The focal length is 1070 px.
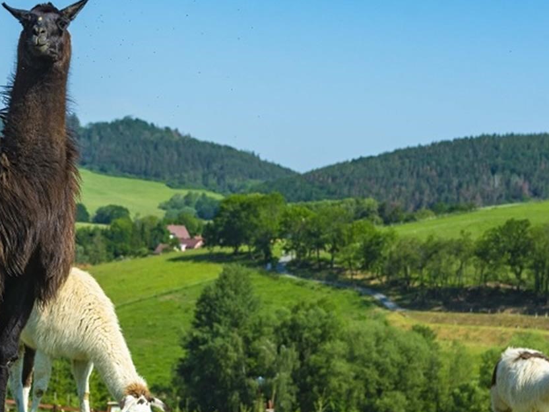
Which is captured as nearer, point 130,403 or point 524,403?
point 130,403

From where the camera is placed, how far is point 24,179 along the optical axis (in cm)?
1158

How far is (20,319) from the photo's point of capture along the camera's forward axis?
39.9 feet

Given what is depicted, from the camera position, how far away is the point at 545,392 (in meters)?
19.9

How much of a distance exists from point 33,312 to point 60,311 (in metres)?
0.44

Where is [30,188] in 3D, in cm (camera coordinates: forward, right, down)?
(1157, -265, -19)

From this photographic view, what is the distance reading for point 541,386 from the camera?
19947mm

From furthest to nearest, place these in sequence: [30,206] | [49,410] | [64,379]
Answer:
[64,379] > [49,410] > [30,206]

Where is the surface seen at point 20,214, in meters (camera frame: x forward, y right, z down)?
(11.46, -2.74, 0.10)

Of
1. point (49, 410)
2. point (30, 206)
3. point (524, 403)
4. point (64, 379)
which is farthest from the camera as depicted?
point (64, 379)

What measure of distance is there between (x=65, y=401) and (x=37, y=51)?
55.8 metres

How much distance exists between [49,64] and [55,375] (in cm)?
5828

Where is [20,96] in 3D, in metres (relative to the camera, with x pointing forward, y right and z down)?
(11.93, -2.85, -1.23)

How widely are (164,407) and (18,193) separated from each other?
735 centimetres

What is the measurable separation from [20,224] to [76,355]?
6.88 meters

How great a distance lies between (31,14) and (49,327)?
7387mm

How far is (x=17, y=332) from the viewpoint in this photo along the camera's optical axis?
1212 cm

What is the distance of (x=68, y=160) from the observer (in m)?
12.3

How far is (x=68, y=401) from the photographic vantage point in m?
57.6

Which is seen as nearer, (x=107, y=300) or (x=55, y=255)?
(x=55, y=255)

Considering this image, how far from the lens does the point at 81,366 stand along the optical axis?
18292 mm

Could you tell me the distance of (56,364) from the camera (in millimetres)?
69913

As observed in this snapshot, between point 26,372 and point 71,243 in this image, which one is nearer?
point 71,243
